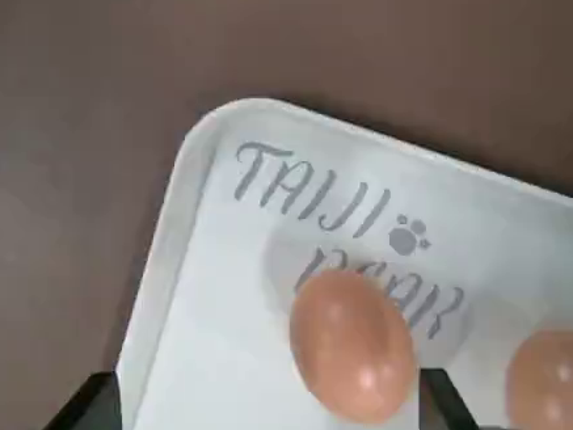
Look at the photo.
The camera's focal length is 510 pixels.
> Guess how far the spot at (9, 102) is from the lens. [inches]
I'd estimate 8.5 inches.
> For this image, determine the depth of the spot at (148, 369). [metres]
0.224 metres or so.
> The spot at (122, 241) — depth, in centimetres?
Depth: 22.0 centimetres.
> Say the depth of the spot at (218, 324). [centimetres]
It's roughly 21.7 centimetres from the lens.
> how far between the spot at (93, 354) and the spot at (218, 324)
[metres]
My estimate is 0.060 metres.
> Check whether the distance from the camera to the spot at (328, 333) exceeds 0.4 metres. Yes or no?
No.
